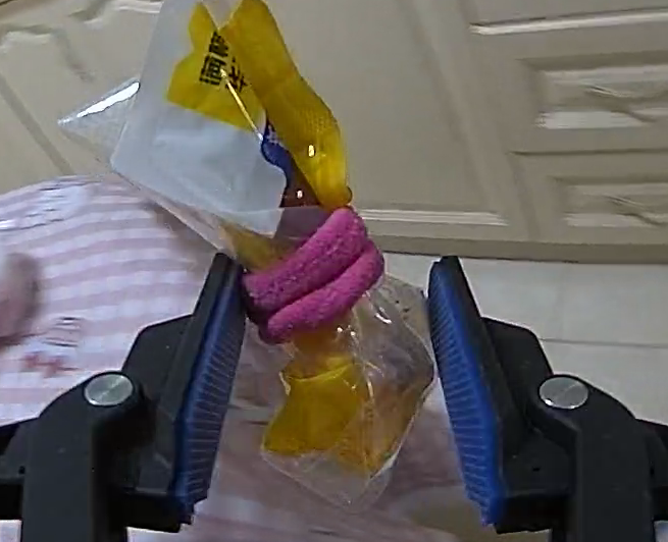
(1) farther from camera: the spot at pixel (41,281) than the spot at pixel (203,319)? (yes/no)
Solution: yes
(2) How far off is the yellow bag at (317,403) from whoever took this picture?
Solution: Around 11.8 centimetres.
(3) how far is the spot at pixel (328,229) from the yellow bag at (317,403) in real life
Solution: ~3.4 centimetres
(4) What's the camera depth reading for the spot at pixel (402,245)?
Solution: Somewhere near 124.8 centimetres.
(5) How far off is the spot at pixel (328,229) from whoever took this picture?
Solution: It's 10.9 centimetres away.
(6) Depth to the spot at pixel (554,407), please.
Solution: 8.1 centimetres from the camera.
